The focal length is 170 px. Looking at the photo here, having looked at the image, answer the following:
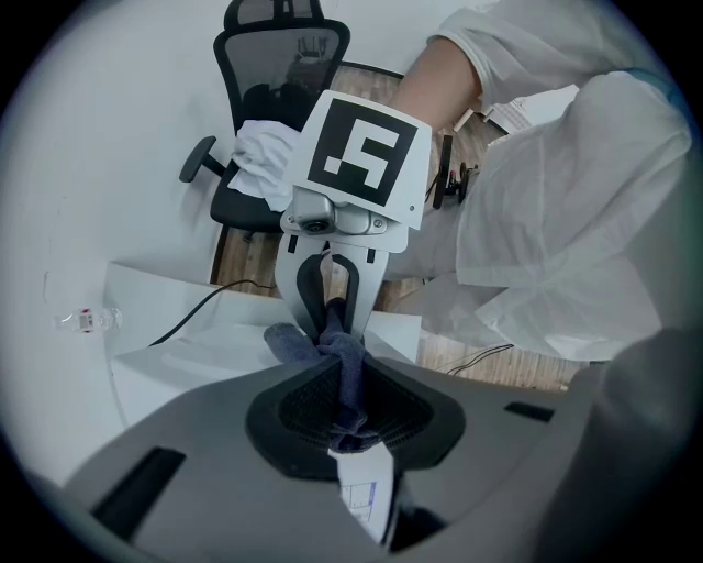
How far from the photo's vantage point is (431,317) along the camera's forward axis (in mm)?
376

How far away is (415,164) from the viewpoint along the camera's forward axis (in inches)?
3.36

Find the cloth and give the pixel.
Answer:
[346, 364]

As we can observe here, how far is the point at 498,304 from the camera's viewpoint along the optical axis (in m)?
0.181

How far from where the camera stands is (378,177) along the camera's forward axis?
9.1 cm

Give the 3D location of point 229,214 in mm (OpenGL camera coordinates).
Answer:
(-521, 273, -595)

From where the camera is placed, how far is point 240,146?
531 mm

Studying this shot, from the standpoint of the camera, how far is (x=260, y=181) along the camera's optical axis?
0.603m

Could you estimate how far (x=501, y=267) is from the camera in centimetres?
16.7

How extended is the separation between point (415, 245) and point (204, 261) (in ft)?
3.510

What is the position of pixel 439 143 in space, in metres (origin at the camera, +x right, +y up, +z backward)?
(1.029, 1.550, -1.449)

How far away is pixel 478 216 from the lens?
0.199 meters

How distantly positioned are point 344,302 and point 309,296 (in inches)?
1.76

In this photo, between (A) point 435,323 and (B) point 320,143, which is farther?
(A) point 435,323

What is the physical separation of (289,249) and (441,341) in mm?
1317

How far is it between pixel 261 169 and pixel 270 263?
0.538m

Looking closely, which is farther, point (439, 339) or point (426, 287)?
point (439, 339)

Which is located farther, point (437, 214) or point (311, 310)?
point (437, 214)
